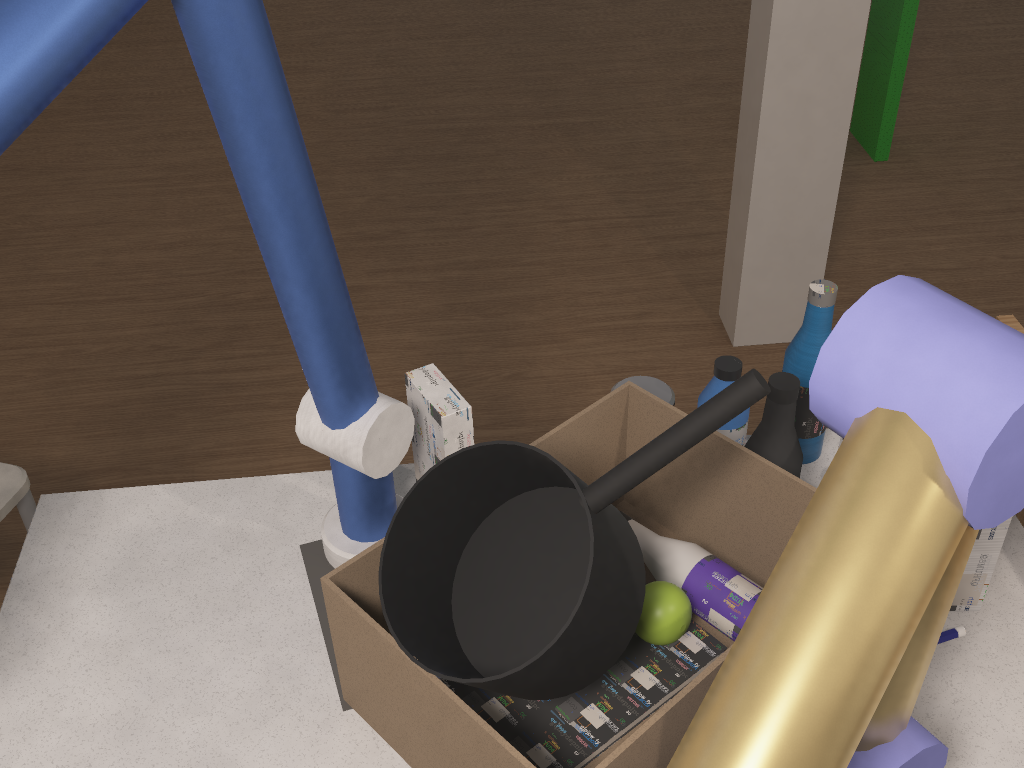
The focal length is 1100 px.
If I drew a straight line from the pot at pixel 526,560 to point 957,324, how long would it be?
1. 49 cm
2. 72 cm
Answer: 1. 49 cm
How much distance separates the camera from the pot at pixel 526,560?
1. 46 cm
2. 100 cm
3. 216 cm
Answer: 2. 100 cm
What is the Euclidean distance between point 40,466 and point 324,460?
1. 44 cm
2. 64 cm
Answer: 2. 64 cm
Quick check: how far is point 413,741 from point 507,739?
1. 9 cm
2. 17 cm
Answer: 1. 9 cm
